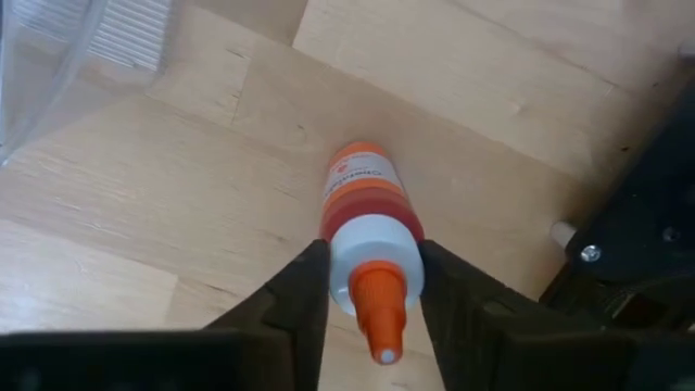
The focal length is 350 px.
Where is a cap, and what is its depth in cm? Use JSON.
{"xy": [377, 280], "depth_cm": 8.6}
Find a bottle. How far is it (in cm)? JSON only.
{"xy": [373, 232], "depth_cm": 9.5}
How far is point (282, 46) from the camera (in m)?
0.160
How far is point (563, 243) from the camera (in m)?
0.190
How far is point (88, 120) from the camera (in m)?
0.170
